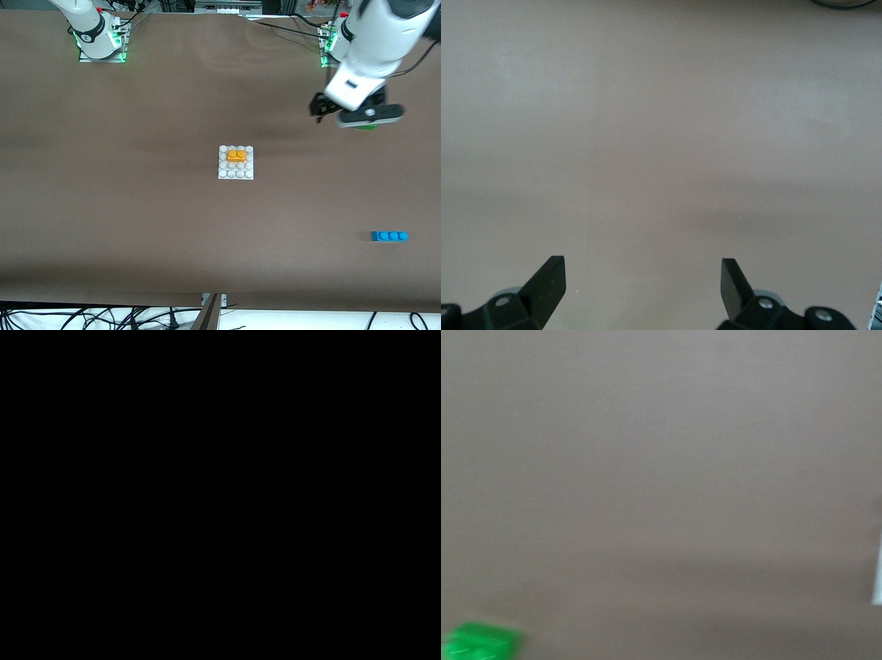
**How far away does the green brick at pixel column 478, row 644 sit from the point where this was shot, in inches?**
About 21.7 inches from the camera.

**Where along the depth axis is the spot at column 756, row 353, counting from the camera, in inches?**
Its depth is about 20.2 inches.

**Say how far the spot at column 479, row 539 is from the green brick at pixel column 478, row 644. (Unit: inches)**
That's roughly 4.6 inches.

**Please report the distance between the lens and the spot at column 794, row 512. (Unit: inches)**
About 20.6 inches from the camera.

**How far is the spot at column 761, row 629 to the spot at column 756, row 353, in inches?**
11.9 inches

**How far from the camera would you say the spot at column 479, row 539 is, in inches?**
It's 23.0 inches away.

